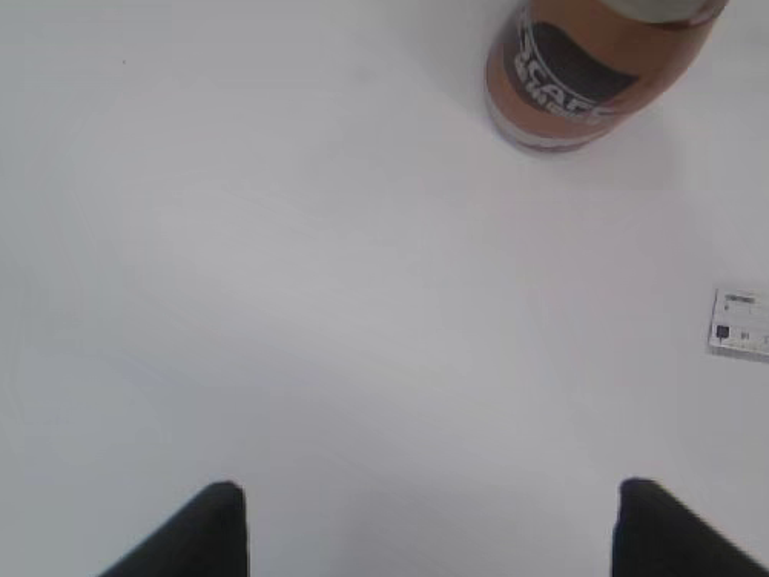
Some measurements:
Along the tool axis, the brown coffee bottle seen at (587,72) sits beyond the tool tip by 14.1 cm.
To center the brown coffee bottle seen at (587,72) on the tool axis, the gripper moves 4.8 cm right and 6.5 cm up.
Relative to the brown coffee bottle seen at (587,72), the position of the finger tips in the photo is lower.
